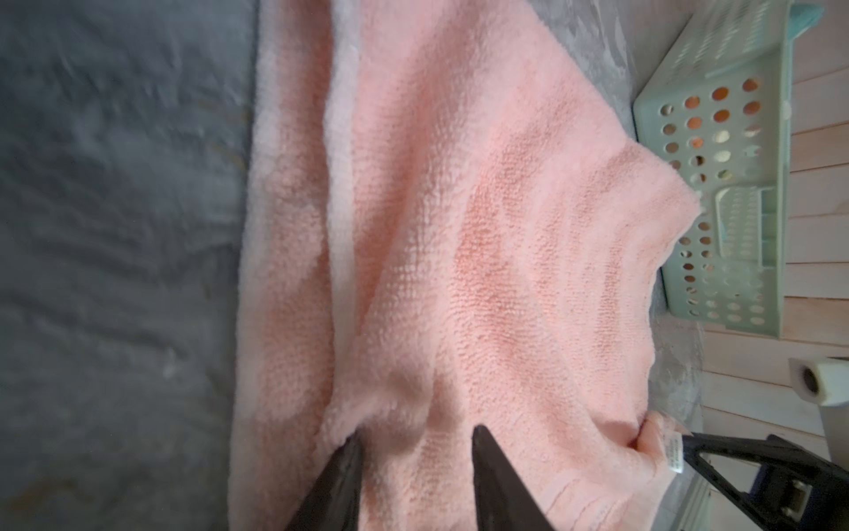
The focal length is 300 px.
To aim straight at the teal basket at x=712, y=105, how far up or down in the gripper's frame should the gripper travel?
up 92 millimetres
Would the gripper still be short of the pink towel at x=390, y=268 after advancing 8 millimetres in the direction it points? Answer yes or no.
yes
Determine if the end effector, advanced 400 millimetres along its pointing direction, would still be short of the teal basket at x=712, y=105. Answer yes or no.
no
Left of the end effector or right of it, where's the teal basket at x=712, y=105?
right
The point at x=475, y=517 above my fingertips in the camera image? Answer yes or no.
no
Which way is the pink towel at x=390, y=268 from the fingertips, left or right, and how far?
left 7 millimetres
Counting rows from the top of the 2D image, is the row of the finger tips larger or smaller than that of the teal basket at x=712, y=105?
larger
